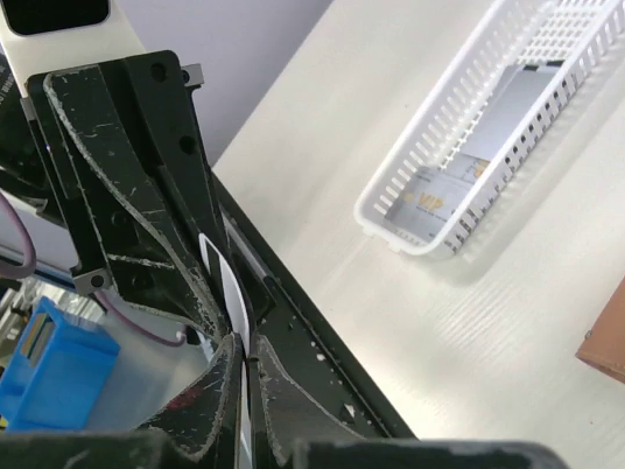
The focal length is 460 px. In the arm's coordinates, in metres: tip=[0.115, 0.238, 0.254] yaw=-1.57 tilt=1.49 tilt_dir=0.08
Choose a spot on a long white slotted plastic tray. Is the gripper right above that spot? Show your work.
Long white slotted plastic tray: pixel (520, 30)
Spot straight below the gripper: (513, 462)
Offset right in the picture ≈ 0.119 m
Offset up in the picture ≈ 0.347 m
Picture right, in the arm's axes = (cos(yaw), sin(yaw)) = (cos(-1.57), sin(-1.57)) = (0.001, -1.000)
Picture up, in the arm's axes = (-sin(yaw), cos(yaw)) = (1.000, 0.001)
Move = offset right × picture right + offset up × picture up = 0.119 × (0.001, -1.000) + 0.347 × (1.000, 0.001) = (0.347, -0.119) m
Target = tip + move = (0.115, 0.238) + (0.347, -0.119) = (0.462, 0.119) m
Distance to move = √(0.347² + (-0.119)²) = 0.367 m
Lined up (within 0.02 m)? 0.367 ≥ 0.02, so no
